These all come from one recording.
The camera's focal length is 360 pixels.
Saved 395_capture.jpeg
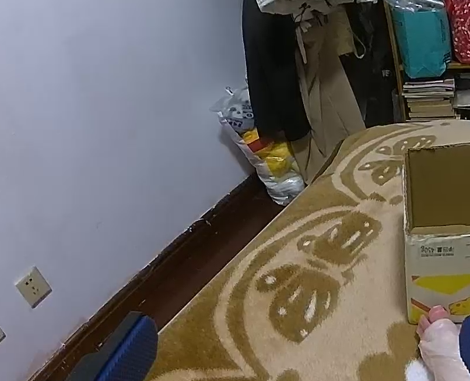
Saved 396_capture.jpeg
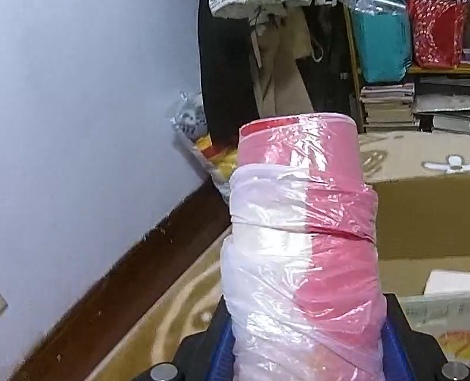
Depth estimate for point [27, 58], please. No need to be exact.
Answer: 0.86 metres
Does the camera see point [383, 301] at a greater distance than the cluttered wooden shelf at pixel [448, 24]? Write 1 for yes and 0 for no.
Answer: 0
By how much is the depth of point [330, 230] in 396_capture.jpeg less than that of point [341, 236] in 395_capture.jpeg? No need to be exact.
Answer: 0.33 metres
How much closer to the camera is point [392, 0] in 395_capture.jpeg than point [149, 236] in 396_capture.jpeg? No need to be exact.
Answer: 0.29 metres
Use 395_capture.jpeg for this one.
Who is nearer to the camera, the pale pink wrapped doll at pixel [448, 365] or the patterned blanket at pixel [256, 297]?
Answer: the pale pink wrapped doll
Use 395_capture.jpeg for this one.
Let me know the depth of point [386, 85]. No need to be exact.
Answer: 1.24 metres
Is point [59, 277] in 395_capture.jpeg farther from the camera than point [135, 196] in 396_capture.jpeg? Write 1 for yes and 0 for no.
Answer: 0
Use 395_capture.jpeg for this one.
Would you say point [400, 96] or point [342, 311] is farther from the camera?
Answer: point [400, 96]
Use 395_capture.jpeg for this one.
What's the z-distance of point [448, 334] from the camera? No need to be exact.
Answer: 0.21 metres
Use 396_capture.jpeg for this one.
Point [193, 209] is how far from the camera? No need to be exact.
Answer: 1.44 metres
